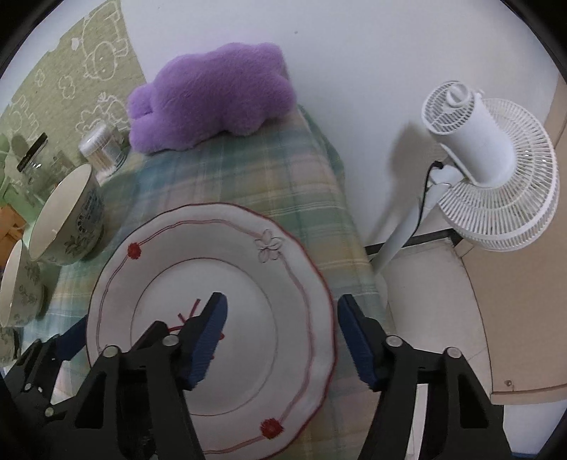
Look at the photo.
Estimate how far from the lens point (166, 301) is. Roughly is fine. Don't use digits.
fourteen centimetres

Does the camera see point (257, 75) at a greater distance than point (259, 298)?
yes

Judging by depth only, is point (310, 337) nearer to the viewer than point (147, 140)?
yes

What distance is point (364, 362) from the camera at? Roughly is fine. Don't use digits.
seven centimetres

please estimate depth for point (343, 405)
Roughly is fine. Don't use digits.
ten centimetres

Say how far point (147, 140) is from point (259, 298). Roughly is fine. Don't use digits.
twenty-five centimetres

